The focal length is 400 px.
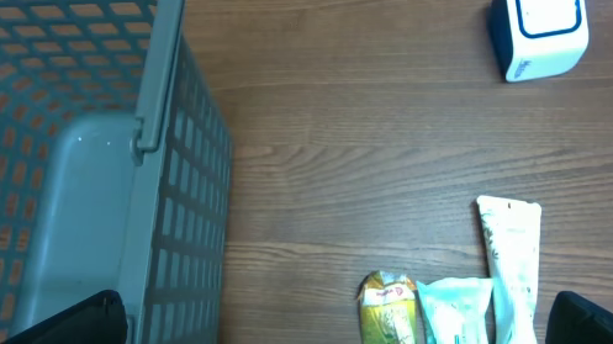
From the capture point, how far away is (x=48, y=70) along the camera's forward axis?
17.37 inches

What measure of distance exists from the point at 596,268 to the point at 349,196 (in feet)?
0.962

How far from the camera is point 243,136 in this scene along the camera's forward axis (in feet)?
1.747

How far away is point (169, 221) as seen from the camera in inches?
11.33

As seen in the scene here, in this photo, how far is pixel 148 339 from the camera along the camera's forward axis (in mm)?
247

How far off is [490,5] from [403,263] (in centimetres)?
37.7

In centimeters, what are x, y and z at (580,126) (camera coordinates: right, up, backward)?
(34.4, 5.7, -47.9)

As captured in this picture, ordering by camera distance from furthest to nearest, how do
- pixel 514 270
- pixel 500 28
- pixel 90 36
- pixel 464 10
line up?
pixel 464 10
pixel 500 28
pixel 514 270
pixel 90 36

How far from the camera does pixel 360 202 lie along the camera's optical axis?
488 mm

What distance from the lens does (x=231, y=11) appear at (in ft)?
1.937

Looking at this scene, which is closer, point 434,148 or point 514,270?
point 514,270

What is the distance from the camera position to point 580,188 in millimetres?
459

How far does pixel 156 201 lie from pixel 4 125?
0.331m

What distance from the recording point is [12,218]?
0.457 metres

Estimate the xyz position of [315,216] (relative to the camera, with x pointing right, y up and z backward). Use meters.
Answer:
(0.011, -0.054, -0.491)

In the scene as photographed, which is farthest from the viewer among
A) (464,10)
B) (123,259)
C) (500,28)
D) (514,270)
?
(464,10)

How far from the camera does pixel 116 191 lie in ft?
1.653

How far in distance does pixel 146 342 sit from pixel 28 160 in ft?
1.129

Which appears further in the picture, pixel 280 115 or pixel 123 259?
pixel 280 115

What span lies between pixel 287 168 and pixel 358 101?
5.03 inches

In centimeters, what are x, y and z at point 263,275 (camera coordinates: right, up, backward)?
(-5.0, -12.3, -47.9)

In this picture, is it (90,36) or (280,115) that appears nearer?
(90,36)

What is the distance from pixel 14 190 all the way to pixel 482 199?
529 mm
